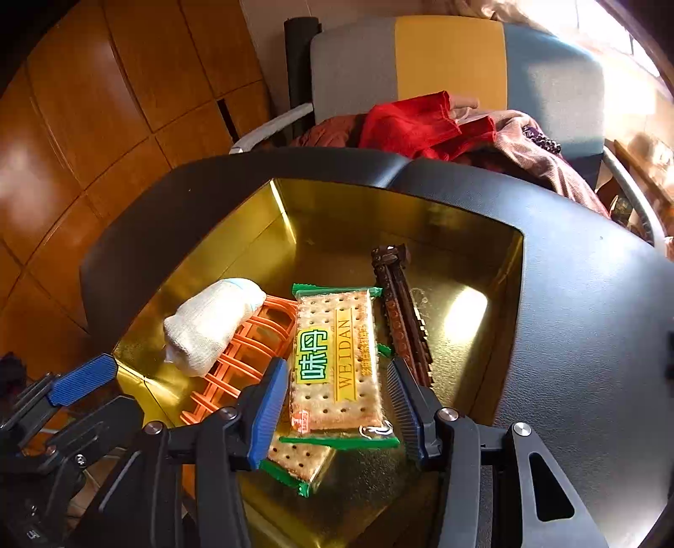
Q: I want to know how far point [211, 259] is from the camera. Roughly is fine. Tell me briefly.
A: That's 10 in.
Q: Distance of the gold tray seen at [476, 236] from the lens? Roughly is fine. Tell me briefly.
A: It's 8 in away.
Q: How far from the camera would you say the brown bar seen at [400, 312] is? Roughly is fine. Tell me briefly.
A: Somewhere near 7 in.
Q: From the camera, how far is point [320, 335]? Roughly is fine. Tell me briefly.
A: Approximately 6 in.
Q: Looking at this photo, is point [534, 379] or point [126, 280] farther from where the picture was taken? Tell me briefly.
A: Point [126, 280].
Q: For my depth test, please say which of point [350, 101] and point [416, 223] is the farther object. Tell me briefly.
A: Point [350, 101], it's more distant.
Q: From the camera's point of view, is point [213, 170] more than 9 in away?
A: yes
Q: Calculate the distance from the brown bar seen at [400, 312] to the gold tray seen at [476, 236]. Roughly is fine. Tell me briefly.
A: I'd say 4 in.
